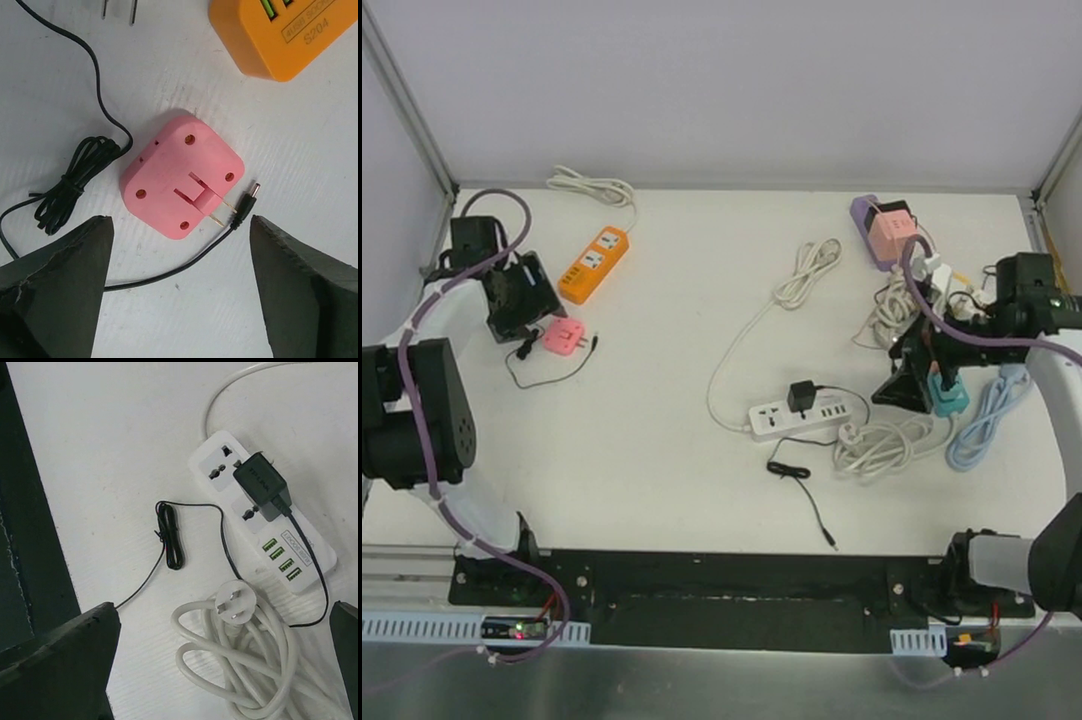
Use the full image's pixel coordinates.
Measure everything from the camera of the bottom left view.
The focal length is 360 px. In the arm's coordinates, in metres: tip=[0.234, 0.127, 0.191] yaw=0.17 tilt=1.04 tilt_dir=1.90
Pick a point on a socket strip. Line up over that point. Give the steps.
Socket strip: at (259, 529)
Spot straight below the gripper: (277, 613)
Gap right in the image ≈ -0.012 m
Gap up in the image ≈ 0.070 m
Image right, in the arm's axes = (cos(yaw), sin(yaw)) = (cos(0.17), sin(0.17)) = (0.986, 0.169)
Image up, in the arm's axes = (-sin(yaw), cos(yaw)) = (-0.169, 0.986)
Move = gap right * image right + gap up * image up = -0.012 * (0.986, 0.169) + 0.070 * (-0.169, 0.986) = (-0.024, 0.067) m
New position = tip + move = (0.234, 0.127) + (-0.024, 0.067) = (0.210, 0.194) m
Distance to move = sqrt((-0.024)^2 + 0.067^2) = 0.071 m
Already lined up (within 0.02 m)? 0.071 >= 0.02, so no
